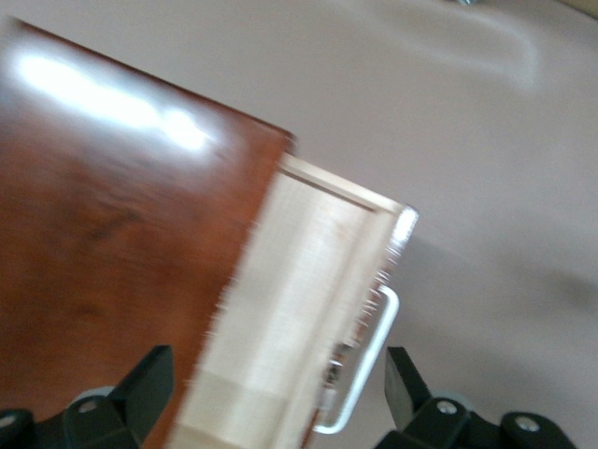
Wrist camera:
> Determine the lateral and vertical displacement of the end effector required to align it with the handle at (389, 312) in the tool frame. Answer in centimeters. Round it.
right 10 centimeters, down 4 centimeters
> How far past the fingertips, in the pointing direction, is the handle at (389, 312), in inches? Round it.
8 inches
